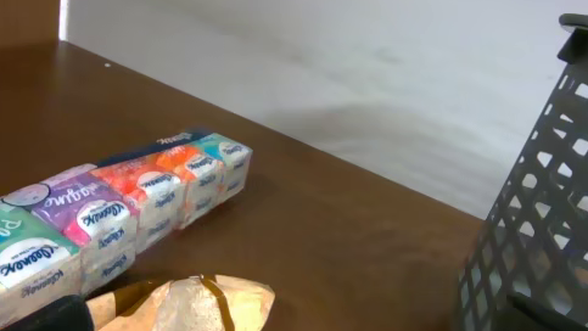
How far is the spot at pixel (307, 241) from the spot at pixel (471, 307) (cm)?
around 17.0 cm
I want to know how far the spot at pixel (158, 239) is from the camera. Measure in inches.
around 13.1 in
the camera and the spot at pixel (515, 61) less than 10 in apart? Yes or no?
no
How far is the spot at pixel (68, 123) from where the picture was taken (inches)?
around 18.5 in
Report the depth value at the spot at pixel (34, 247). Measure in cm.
around 22.8 cm
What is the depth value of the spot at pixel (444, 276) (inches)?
around 17.5 in
